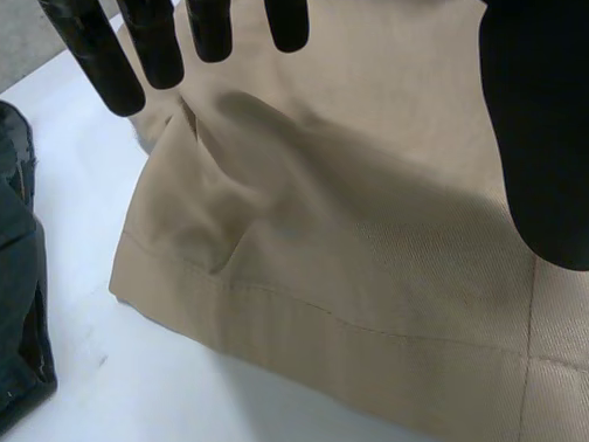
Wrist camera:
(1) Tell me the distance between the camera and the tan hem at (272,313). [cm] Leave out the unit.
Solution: 19.7
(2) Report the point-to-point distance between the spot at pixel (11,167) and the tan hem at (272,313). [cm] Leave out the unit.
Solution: 30.8
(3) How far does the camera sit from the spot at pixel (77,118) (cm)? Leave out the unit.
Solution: 43.5
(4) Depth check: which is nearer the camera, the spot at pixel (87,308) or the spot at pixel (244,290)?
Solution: spot at pixel (244,290)
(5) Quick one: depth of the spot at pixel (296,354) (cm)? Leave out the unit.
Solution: 18.7
